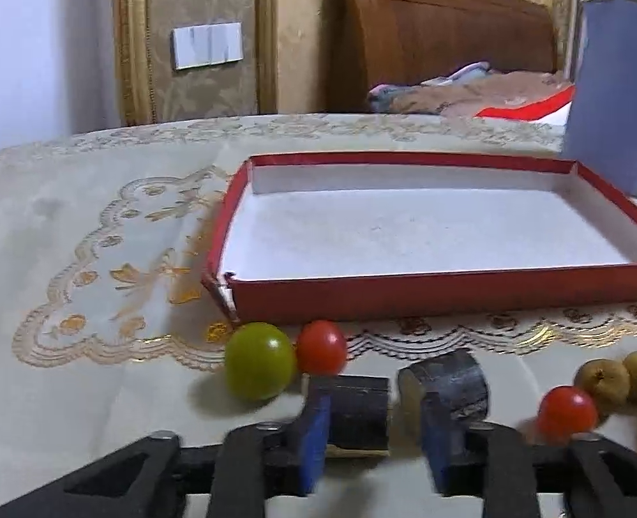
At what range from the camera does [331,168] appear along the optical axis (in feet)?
1.353

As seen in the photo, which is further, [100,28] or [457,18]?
[457,18]

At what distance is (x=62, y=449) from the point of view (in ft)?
0.599

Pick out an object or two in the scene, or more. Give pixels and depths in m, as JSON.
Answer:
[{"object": "embroidered tablecloth", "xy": [29, 260], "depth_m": 0.332}, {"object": "empty tray", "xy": [443, 289], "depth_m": 0.252}, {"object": "green tomato", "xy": [260, 361], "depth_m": 0.204}]

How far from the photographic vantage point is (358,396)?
164mm

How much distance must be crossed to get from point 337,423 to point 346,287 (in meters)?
0.095

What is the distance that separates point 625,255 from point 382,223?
0.201m

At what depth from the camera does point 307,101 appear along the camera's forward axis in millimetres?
1294

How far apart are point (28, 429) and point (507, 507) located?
0.218 m

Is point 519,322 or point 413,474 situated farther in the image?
point 519,322

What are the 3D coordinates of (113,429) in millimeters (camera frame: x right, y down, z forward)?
(-96, 76, 196)

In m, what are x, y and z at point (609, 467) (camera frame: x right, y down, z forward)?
(0.057, 0.041, 0.076)

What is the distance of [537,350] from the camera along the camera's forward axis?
240 millimetres

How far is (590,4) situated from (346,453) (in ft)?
1.741

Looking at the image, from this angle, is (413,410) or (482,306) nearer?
(413,410)

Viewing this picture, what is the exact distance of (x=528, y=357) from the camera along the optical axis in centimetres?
23.5

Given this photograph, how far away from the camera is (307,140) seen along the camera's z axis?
22.70 inches

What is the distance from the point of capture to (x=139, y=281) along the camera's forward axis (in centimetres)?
30.6
